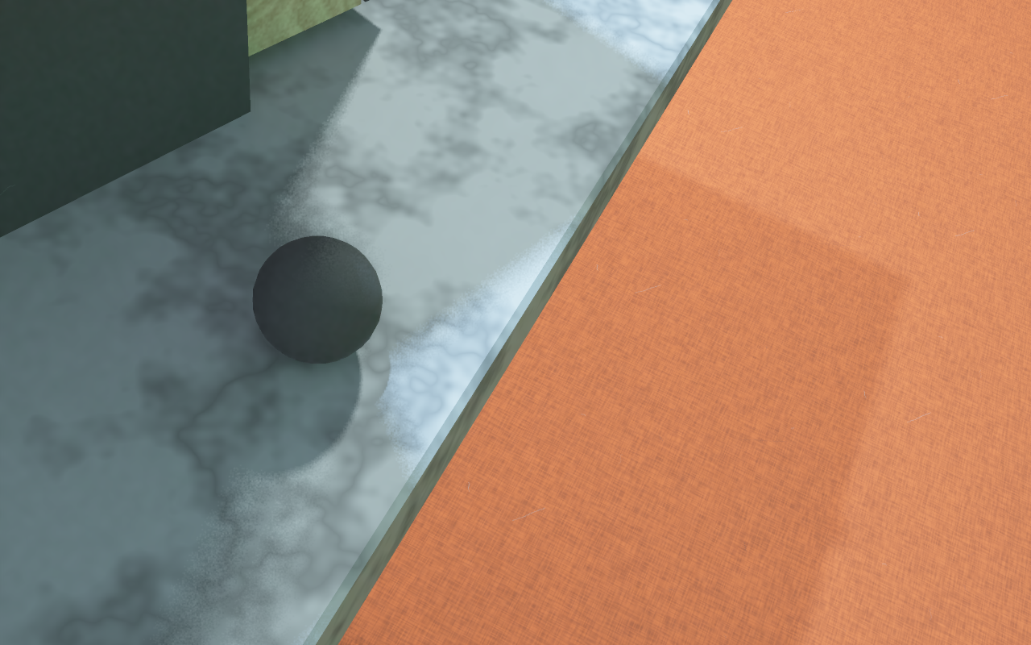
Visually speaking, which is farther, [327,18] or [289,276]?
[327,18]

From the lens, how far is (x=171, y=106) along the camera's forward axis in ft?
0.930

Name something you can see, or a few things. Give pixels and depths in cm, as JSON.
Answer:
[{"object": "ball", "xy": [317, 299], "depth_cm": 23.7}]

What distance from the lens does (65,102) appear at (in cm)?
25.5

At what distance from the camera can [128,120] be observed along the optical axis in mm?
275

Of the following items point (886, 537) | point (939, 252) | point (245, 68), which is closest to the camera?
point (245, 68)

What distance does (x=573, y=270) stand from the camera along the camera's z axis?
45.76 inches

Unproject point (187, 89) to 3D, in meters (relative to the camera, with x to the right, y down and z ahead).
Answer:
(-0.091, -0.064, 0.284)

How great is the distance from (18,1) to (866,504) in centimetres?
96.9

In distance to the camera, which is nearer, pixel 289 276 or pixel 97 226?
pixel 289 276

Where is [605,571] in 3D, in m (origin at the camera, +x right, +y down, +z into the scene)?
(0.083, 0.228, 0.944)

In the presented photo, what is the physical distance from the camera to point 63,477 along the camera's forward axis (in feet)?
0.754

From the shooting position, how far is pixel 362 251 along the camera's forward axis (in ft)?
0.935

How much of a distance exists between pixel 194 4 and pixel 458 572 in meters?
0.721

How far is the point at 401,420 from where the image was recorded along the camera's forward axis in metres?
0.254

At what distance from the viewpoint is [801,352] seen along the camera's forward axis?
1.147 m

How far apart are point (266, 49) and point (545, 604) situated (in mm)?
684

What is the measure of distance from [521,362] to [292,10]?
77.1 cm
